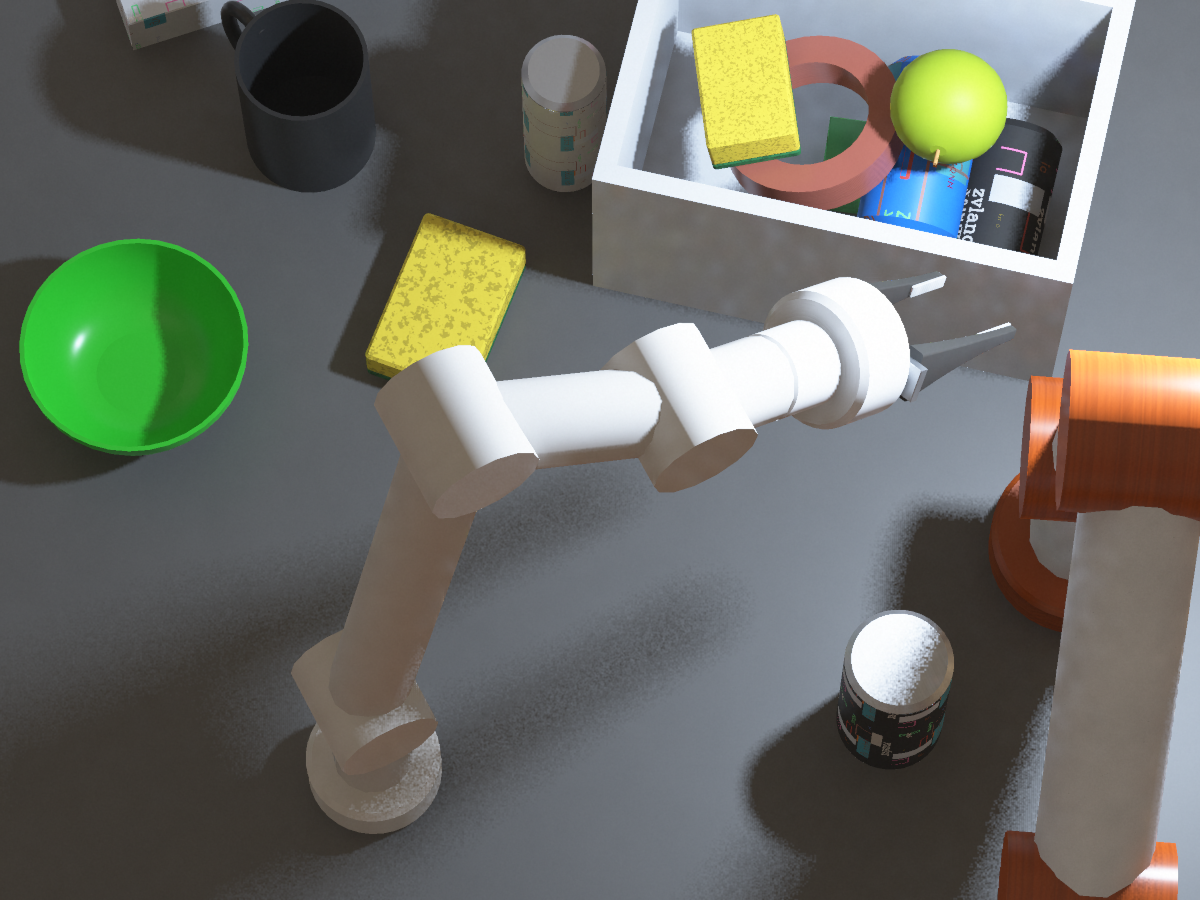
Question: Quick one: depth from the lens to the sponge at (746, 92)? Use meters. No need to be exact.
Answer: 3.1m

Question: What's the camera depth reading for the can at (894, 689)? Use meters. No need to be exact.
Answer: 3.0m

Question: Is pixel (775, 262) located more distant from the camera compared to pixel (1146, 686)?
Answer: Yes

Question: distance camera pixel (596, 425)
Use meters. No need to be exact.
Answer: 2.7m

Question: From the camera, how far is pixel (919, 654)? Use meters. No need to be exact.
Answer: 3.0m

